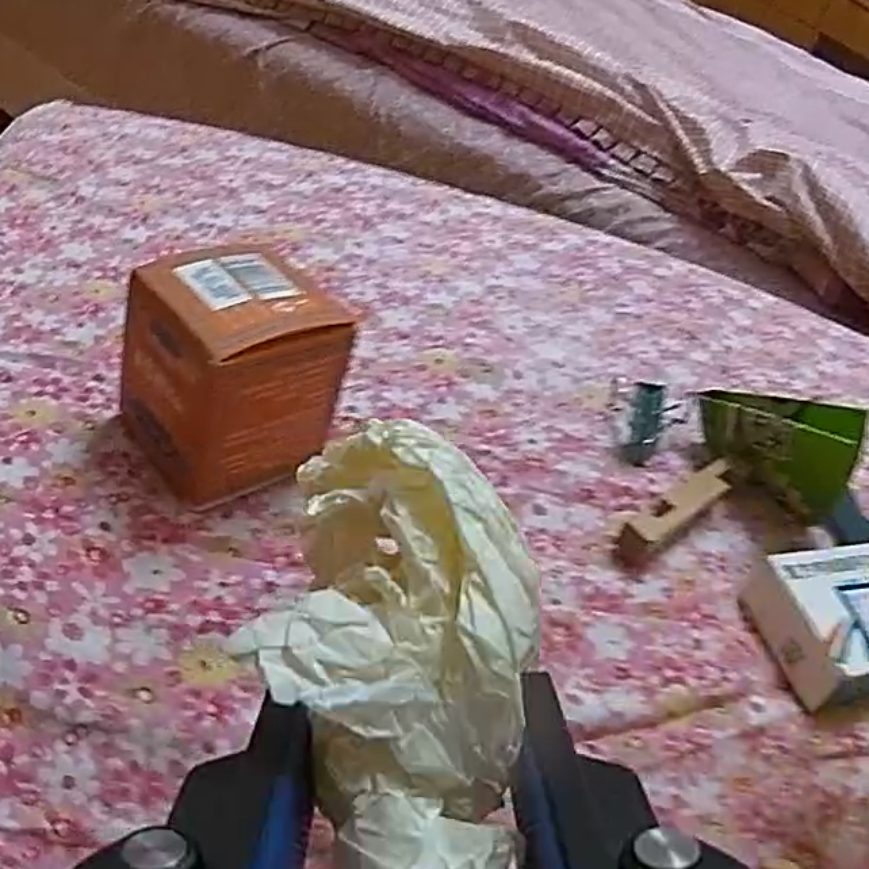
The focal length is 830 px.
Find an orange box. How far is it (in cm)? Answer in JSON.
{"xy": [238, 371], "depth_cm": 18.6}
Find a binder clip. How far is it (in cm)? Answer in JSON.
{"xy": [638, 418], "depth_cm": 27.8}
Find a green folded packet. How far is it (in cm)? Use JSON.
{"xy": [784, 446], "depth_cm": 27.0}
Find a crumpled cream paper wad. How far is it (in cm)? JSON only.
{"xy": [421, 655], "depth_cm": 9.5}
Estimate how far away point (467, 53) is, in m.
0.829
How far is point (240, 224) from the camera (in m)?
0.316
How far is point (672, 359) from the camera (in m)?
0.340
